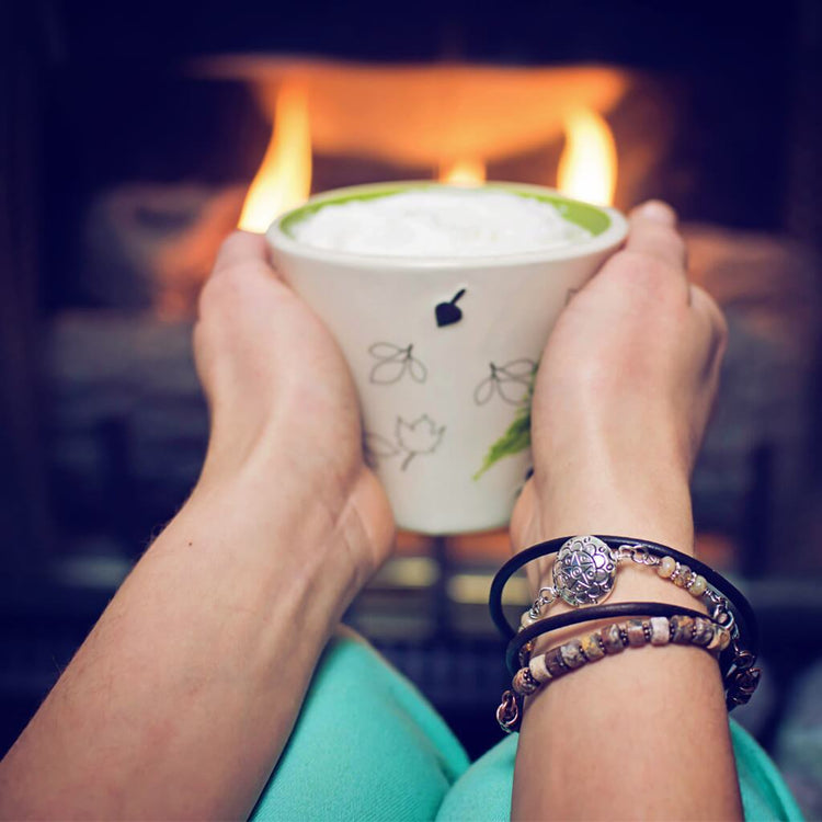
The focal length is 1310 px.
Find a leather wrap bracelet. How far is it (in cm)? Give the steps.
Location: (712, 596)
Edge pixels: (495, 579), (756, 631)
Span in pixels = √((756 − 495)² + (631 − 579)²) = 266 px
True span ≈ 7.0 cm
Depth = focal length × true span ÷ span in pixels = 1310 × 7.0 ÷ 266 = 34.5 cm
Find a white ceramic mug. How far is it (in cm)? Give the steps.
Location: (445, 354)
Edge pixels: (435, 183), (452, 532)
Span in pixels = √((452 − 435)² + (532 − 183)²) = 349 px
True span ≈ 10.7 cm
Depth = focal length × true span ÷ span in pixels = 1310 × 10.7 ÷ 349 = 40.2 cm
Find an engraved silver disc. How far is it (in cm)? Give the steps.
Location: (584, 571)
Edge pixels: (574, 606), (593, 537)
Span in pixels = √((593 − 574)² + (606 − 537)²) = 72 px
True span ≈ 1.9 cm
Depth = focal length × true span ÷ span in pixels = 1310 × 1.9 ÷ 72 = 34.6 cm
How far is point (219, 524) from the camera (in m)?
0.373
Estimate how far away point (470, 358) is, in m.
0.395
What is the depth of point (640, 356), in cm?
40.6
